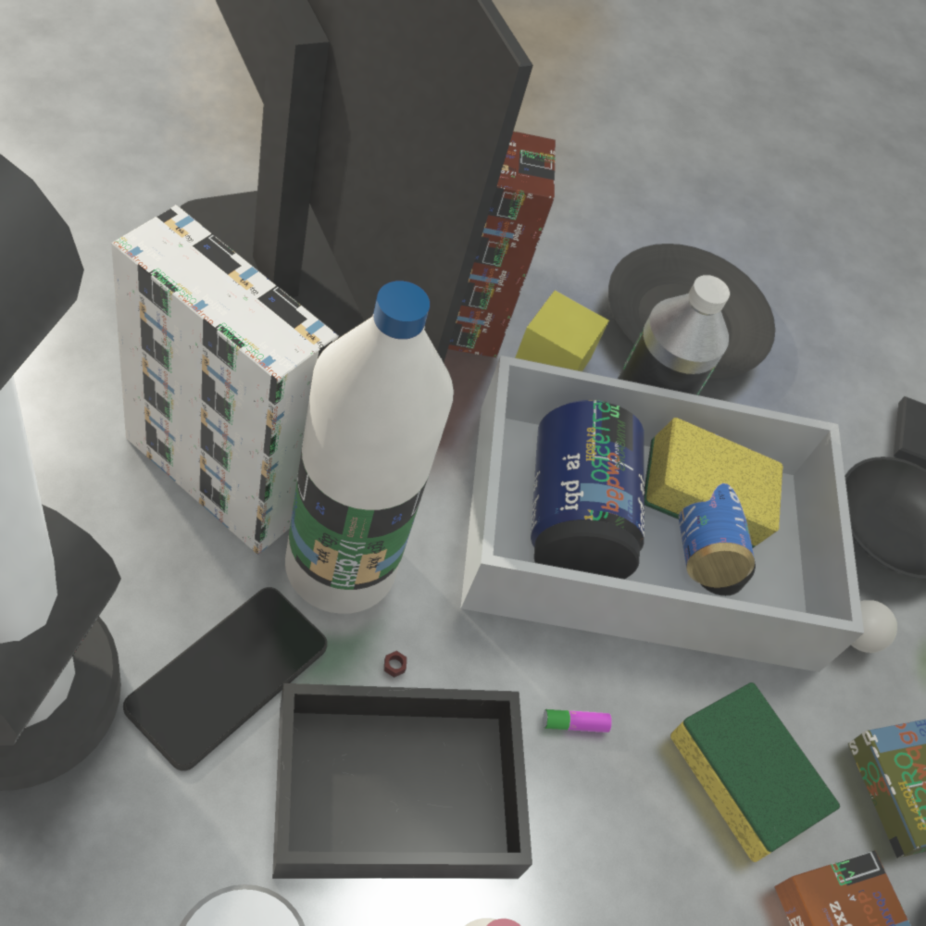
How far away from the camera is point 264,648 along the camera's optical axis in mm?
830

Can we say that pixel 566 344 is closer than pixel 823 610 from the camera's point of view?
No

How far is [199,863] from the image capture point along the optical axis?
747 mm

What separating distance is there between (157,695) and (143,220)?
468 mm

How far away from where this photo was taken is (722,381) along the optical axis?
108.1 centimetres

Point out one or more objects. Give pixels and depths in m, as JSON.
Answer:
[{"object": "bottle", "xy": [367, 454], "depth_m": 0.688}, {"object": "ball", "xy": [876, 627], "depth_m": 0.912}]

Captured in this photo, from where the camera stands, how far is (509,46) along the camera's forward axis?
0.57m

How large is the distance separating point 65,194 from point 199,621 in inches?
17.77

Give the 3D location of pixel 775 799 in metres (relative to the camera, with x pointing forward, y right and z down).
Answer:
(0.818, 0.226, 0.243)

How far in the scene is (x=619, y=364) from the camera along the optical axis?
106.6 centimetres

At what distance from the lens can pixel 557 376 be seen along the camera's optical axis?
0.95 metres

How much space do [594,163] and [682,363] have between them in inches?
14.76

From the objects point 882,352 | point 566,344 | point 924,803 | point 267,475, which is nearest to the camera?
point 267,475

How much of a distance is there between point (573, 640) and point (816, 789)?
0.21m

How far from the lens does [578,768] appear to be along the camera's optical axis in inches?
32.96

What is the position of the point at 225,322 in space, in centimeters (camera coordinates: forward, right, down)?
(71.4, -15.0, -8.8)

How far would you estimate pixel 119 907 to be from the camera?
2.372 ft

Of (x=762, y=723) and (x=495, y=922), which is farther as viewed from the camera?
(x=762, y=723)
